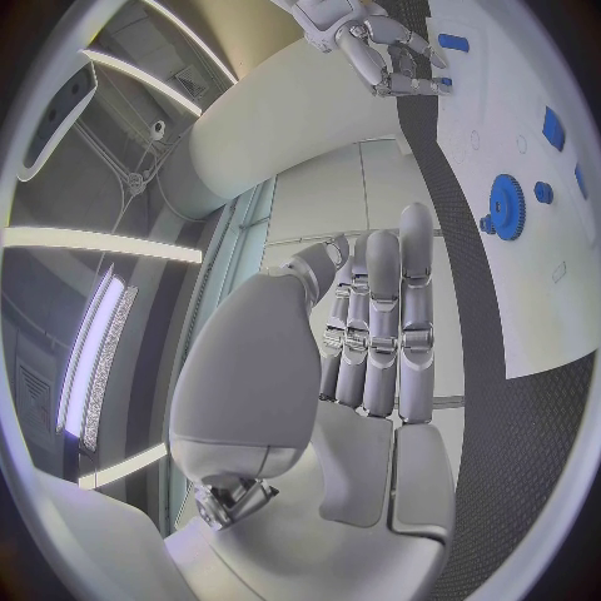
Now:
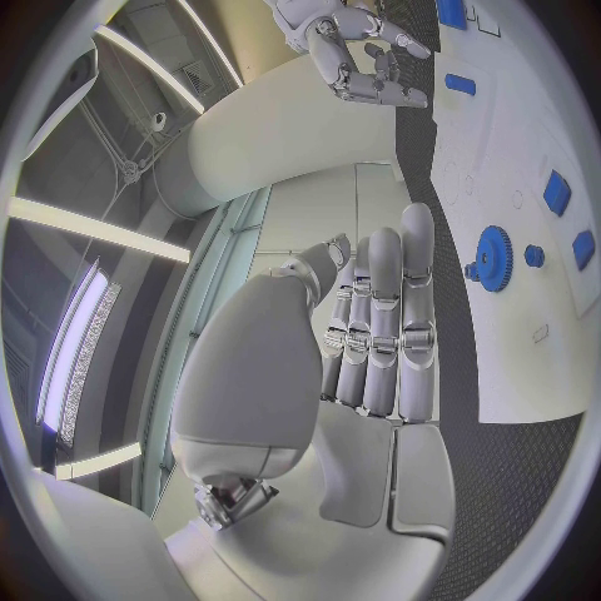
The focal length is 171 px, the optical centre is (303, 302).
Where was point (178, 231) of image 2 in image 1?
[188, 233]
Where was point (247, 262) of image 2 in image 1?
[259, 255]
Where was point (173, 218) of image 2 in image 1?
[182, 222]
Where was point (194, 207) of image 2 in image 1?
[202, 208]
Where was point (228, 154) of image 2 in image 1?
[230, 151]
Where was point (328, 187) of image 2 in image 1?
[334, 170]
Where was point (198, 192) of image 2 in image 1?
[204, 193]
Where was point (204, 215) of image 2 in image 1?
[212, 215]
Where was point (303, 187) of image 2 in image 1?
[308, 173]
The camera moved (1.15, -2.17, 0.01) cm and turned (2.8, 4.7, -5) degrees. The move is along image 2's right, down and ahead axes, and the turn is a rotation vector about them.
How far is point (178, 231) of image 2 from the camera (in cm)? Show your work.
Match in image 1: (188, 233)
Lens distortion: too large to triangulate
Depth by eye ≈ 155.1 cm
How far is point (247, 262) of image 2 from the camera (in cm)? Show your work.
Match in image 1: (259, 255)
Lens distortion: too large to triangulate
Depth by eye ≈ 174.1 cm
